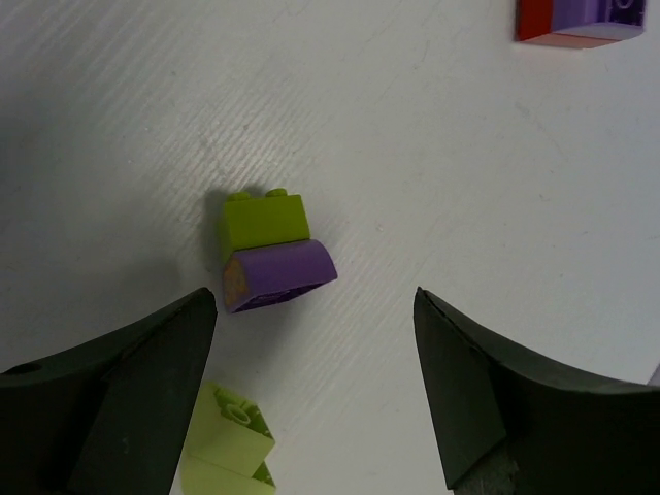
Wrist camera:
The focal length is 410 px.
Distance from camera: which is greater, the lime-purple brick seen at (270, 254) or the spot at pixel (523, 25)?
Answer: spot at pixel (523, 25)
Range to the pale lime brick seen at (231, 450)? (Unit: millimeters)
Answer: 171
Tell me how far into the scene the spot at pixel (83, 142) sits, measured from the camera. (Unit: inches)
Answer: 6.0
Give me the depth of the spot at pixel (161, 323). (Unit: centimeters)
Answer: 10.7
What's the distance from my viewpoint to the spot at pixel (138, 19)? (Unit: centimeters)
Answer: 15.1
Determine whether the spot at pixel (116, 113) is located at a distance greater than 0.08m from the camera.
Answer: Yes
